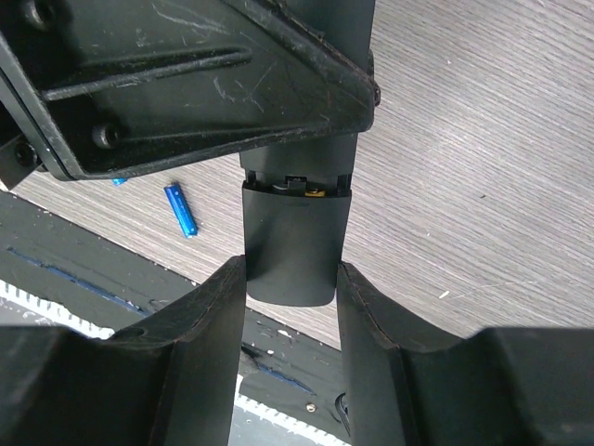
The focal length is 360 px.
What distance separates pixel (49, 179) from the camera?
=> 11.3 inches, roughly.
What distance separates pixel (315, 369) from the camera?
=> 13.1 inches, roughly.
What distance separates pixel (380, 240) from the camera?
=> 10.4 inches, roughly.
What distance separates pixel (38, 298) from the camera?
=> 13.8 inches, roughly.
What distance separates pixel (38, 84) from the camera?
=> 3.2 inches, roughly.
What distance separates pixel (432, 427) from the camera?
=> 1.9 inches, roughly.
